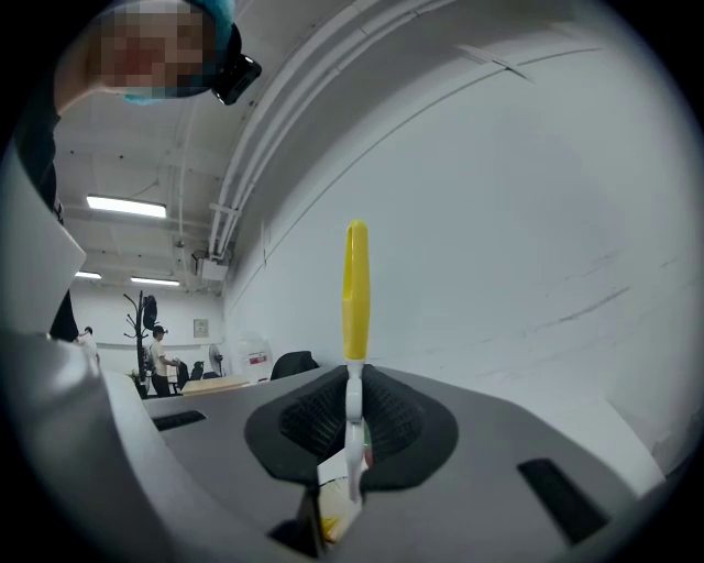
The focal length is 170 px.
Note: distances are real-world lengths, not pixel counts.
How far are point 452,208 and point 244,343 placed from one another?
191.9 centimetres

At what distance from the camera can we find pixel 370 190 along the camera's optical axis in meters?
0.79

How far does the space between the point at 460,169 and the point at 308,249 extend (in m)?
0.96

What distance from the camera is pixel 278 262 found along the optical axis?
1396mm

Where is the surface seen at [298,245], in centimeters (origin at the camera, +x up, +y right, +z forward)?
(26.9, -41.8, 119.8)

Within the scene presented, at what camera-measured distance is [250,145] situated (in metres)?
1.24

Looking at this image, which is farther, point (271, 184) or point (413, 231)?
point (271, 184)

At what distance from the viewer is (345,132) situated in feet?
3.09

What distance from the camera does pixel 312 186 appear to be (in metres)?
1.13

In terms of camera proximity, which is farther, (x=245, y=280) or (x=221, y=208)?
(x=245, y=280)

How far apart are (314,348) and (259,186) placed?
2.37 metres

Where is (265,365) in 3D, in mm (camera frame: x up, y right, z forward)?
(-831, -875, 1426)

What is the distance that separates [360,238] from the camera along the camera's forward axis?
0.326 ft

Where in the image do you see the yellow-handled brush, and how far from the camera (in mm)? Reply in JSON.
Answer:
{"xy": [355, 279], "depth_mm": 96}

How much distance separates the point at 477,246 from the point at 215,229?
271.7 cm

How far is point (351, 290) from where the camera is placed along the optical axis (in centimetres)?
9.6

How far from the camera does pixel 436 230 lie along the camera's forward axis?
1.863ft

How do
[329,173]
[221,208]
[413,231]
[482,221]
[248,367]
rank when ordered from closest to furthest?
[482,221] < [413,231] < [329,173] < [248,367] < [221,208]
